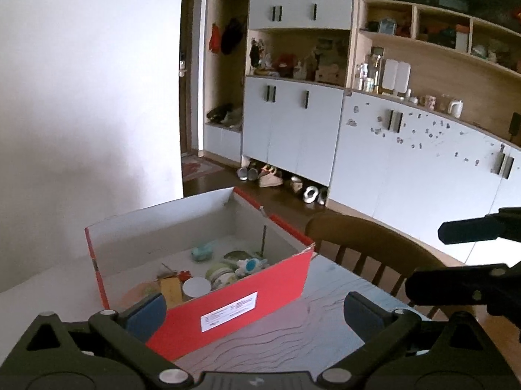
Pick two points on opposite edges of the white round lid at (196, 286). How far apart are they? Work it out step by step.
Actual size ≈ 3.7 cm
Edges: (182, 291), (210, 282)
Size in the image = √((210 - 182)² + (291 - 282)²) = 29 px
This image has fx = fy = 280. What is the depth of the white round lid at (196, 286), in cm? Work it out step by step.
Distance = focal length · actual size / size in the image = 280 · 3.7 / 29 = 35.7 cm
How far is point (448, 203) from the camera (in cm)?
152.7
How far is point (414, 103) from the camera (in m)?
1.658
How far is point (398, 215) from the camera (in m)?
1.831
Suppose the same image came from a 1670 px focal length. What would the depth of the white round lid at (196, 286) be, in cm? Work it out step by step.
Distance = focal length · actual size / size in the image = 1670 · 3.7 / 29 = 213.1 cm
